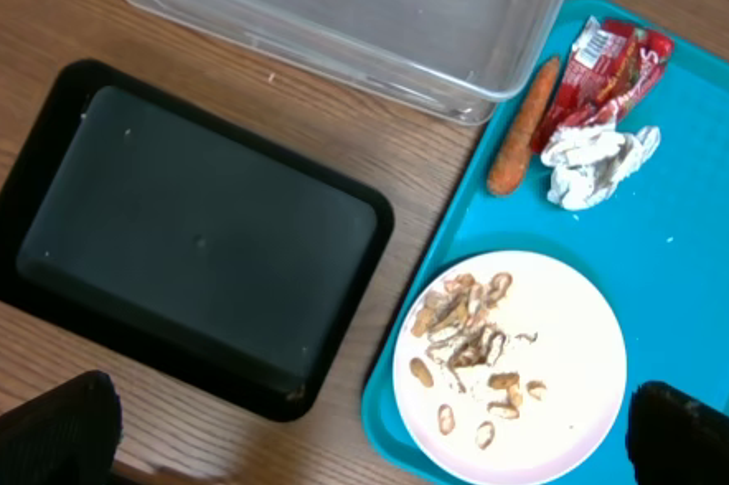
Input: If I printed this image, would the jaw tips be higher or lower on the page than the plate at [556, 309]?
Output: In the image, the jaw tips appear lower than the plate at [556, 309].
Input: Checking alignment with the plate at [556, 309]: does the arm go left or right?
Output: Right, as far as I can tell.
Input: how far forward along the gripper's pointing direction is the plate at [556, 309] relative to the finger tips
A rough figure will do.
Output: It's 28 cm.
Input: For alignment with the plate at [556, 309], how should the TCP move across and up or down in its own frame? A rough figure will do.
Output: Go 15 cm right and 19 cm down.
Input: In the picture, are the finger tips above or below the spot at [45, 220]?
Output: In the picture, the finger tips are below the spot at [45, 220].
